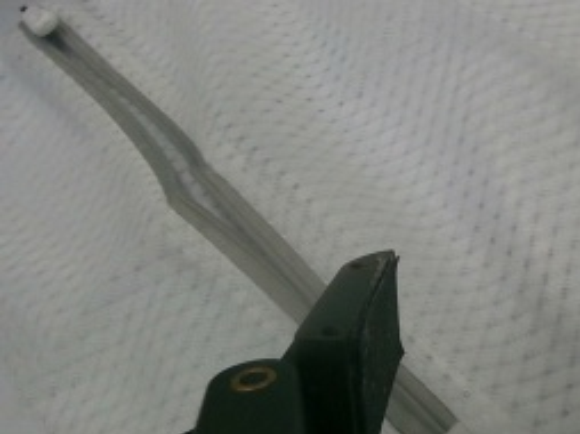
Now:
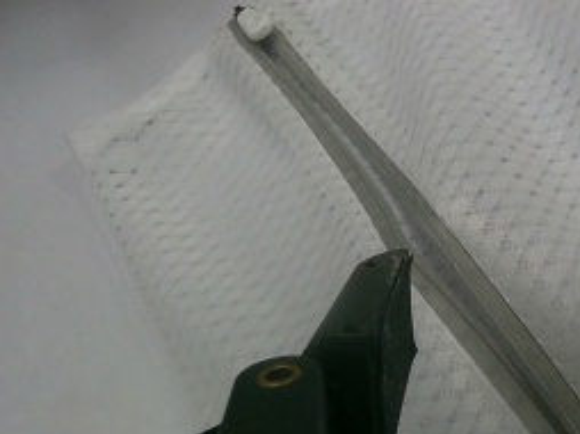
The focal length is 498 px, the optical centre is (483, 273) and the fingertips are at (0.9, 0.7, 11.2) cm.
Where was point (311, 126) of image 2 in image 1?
[106, 109]
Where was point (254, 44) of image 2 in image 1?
[42, 39]
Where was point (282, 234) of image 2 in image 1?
[85, 208]
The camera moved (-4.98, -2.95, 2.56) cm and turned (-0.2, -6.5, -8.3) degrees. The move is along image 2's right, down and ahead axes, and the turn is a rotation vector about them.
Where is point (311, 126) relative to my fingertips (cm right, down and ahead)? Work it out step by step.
In image 1: (106, 109)
Lens distortion: small
Corrected for the turn = (106, 109) rotated by (0.2, 6.5, 8.3) degrees = (213, 74)
Parallax in x = 213 - 311 = -98 px
Pixels from centre = 213 - 483 = -270 px
Depth = (focal length * move right - pixels from centre * move ahead) / parallax = (498 * (-4.98) - (-270) * 2.56) / (-98) = (-2480.04 - (-691.2)) / (-98) = -1788.84 / (-98) = 18.3 cm
Right of the camera = (x - centre x) * depth / focal length = (311 - 483) * 18.3 / 498 = -6.3 cm
Down from the camera = (y - centre y) * depth / focal length = (126 - 273) * 18.3 / 498 = -5.4 cm
Offset = (right, down, depth) - fingertips = (-6.3, -5.4, 18.3) - (0.9, 0.7, 11.2) = (-7.2, -6.1, 7.1) cm
Between the fingers? no
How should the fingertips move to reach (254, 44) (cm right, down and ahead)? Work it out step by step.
In image 1: (42, 39)
Lens distortion: small
Corrected for the turn = (42, 39) rotated by (0.2, 6.5, 8.3) degrees = (167, 4)
Parallax in x = 167 - 254 = -87 px
Pixels from centre = 167 - 483 = -316 px
Depth = (focal length * move right - pixels from centre * move ahead) / parallax = (498 * (-4.98) - (-316) * 2.56) / (-87) = (-2480.04 - (-808.96)) / (-87) = -1671.08 / (-87) = 19.2 cm
Right of the camera = (x - centre x) * depth / focal length = (254 - 483) * 19.2 / 498 = -8.8 cm
Down from the camera = (y - centre y) * depth / focal length = (44 - 273) * 19.2 / 498 = -8.8 cm
Offset = (right, down, depth) - fingertips = (-8.8, -8.8, 19.2) - (0.9, 0.7, 11.2) = (-9.7, -9.5, 8.0) cm
Between the fingers? no
